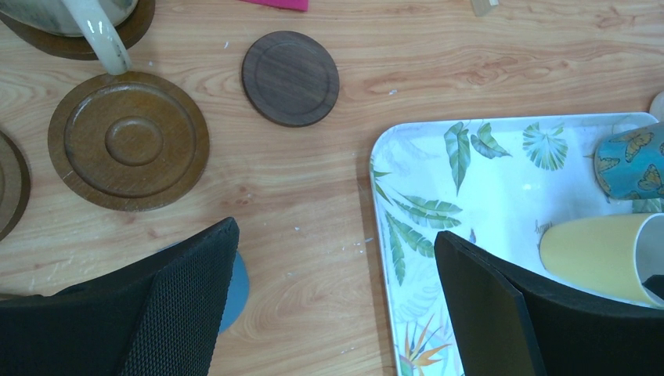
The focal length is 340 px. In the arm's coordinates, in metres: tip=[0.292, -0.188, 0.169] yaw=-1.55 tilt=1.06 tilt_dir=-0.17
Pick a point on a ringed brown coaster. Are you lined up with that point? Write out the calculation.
Ringed brown coaster: pixel (128, 131)
Where the gripper would land if it went straight down: (281, 237)
Gap right in the picture ≈ -0.124 m
Gap up in the picture ≈ 0.079 m
Picture right, in the arm's axes = (cos(yaw), sin(yaw)) = (cos(-1.55), sin(-1.55)) = (0.021, -1.000)
Picture up, in the arm's axes = (-sin(yaw), cos(yaw)) = (1.000, 0.021)
Move = gap right * picture right + gap up * picture up = -0.124 * (0.021, -1.000) + 0.079 * (1.000, 0.021) = (0.076, 0.126) m
New position = tip + move = (0.292, -0.188) + (0.076, 0.126) = (0.368, -0.062) m
Distance to move = sqrt(0.076^2 + 0.126^2) = 0.147 m
Lined up (within 0.02 m)? 0.147 >= 0.02, so no
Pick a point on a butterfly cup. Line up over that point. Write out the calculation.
Butterfly cup: pixel (630, 150)
Where the gripper would land if it went straight down: (281, 237)
Gap right in the picture ≈ 0.381 m
Gap up in the picture ≈ 0.103 m
Picture right, in the arm's axes = (cos(yaw), sin(yaw)) = (cos(-1.55), sin(-1.55)) = (0.021, -1.000)
Picture up, in the arm's axes = (-sin(yaw), cos(yaw)) = (1.000, 0.021)
Move = gap right * picture right + gap up * picture up = 0.381 * (0.021, -1.000) + 0.103 * (1.000, 0.021) = (0.111, -0.379) m
New position = tip + move = (0.292, -0.188) + (0.111, -0.379) = (0.403, -0.567) m
Distance to move = sqrt(0.111^2 + (-0.379)^2) = 0.395 m
Lined up before moving (within 0.02 m)? 0.395 >= 0.02, so no
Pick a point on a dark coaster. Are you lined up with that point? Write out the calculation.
Dark coaster: pixel (289, 68)
Where the gripper would land if it went straight down: (281, 237)
Gap right in the picture ≈ -0.001 m
Gap up in the picture ≈ 0.152 m
Picture right, in the arm's axes = (cos(yaw), sin(yaw)) = (cos(-1.55), sin(-1.55)) = (0.021, -1.000)
Picture up, in the arm's axes = (-sin(yaw), cos(yaw)) = (1.000, 0.021)
Move = gap right * picture right + gap up * picture up = -0.001 * (0.021, -1.000) + 0.152 * (1.000, 0.021) = (0.152, 0.004) m
New position = tip + move = (0.292, -0.188) + (0.152, 0.004) = (0.444, -0.184) m
Distance to move = sqrt(0.152^2 + 0.004^2) = 0.152 m
Lined up (within 0.02 m)? 0.152 >= 0.02, so no
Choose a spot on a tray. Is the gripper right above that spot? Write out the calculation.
Tray: pixel (487, 179)
Where the gripper would land if it went straight down: (281, 237)
Gap right in the picture ≈ 0.219 m
Gap up in the picture ≈ 0.066 m
Picture right, in the arm's axes = (cos(yaw), sin(yaw)) = (cos(-1.55), sin(-1.55)) = (0.021, -1.000)
Picture up, in the arm's axes = (-sin(yaw), cos(yaw)) = (1.000, 0.021)
Move = gap right * picture right + gap up * picture up = 0.219 * (0.021, -1.000) + 0.066 * (1.000, 0.021) = (0.071, -0.218) m
New position = tip + move = (0.292, -0.188) + (0.071, -0.218) = (0.363, -0.406) m
Distance to move = sqrt(0.071^2 + (-0.218)^2) = 0.229 m
Lined up (within 0.02 m)? 0.229 >= 0.02, so no
